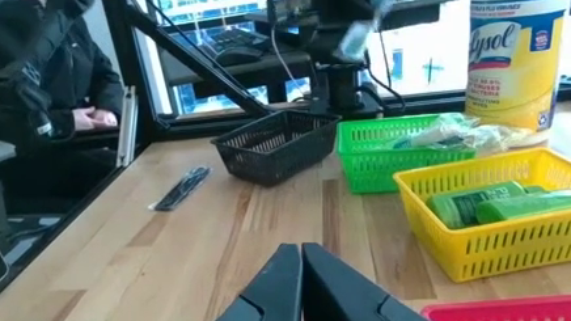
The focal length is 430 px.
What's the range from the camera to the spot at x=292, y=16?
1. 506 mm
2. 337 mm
1. 506 mm
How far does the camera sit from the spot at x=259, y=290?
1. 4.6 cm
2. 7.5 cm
2. 7.5 cm
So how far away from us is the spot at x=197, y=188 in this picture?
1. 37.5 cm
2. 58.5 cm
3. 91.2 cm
2. 58.5 cm
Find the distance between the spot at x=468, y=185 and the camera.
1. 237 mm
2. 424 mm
2. 424 mm
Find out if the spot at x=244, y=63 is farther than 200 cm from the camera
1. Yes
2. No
2. No
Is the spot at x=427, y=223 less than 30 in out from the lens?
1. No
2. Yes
2. Yes
